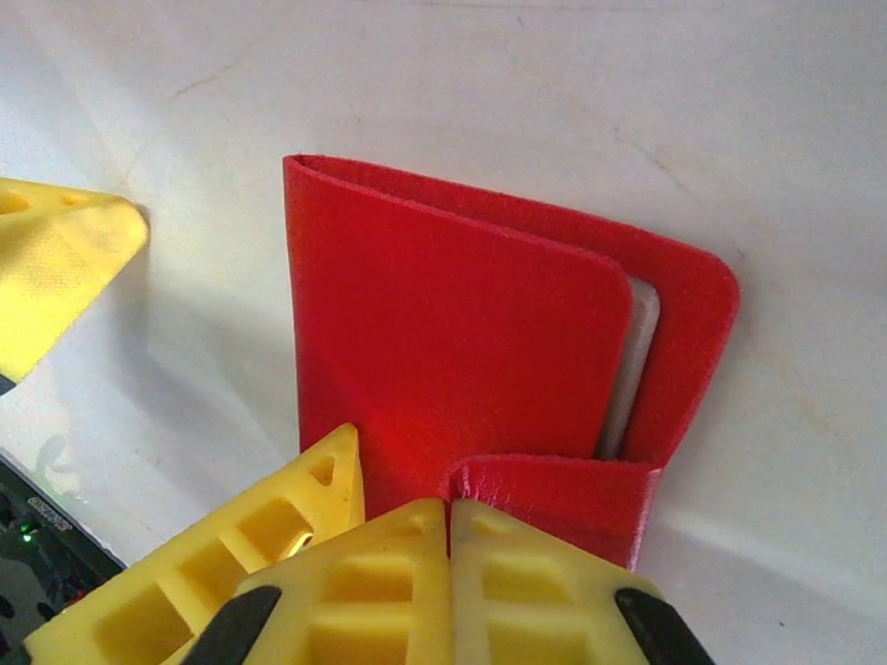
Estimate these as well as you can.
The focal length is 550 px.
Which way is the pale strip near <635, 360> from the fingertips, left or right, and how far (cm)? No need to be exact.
3 centimeters right

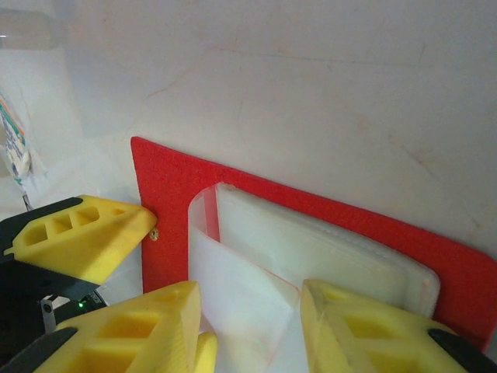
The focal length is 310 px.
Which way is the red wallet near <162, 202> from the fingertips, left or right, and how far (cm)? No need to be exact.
5 centimeters left

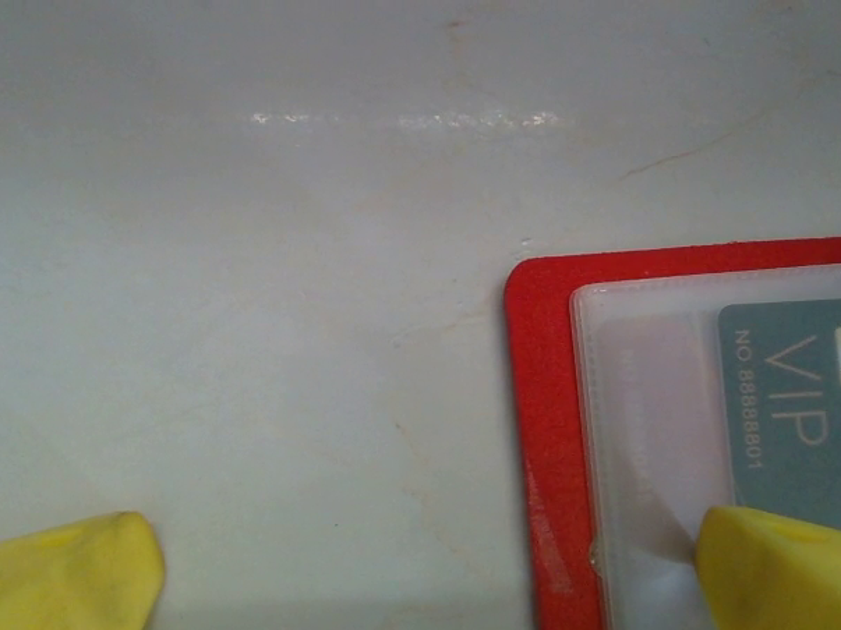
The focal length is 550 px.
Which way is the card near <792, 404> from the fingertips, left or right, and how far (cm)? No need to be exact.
7 centimeters right

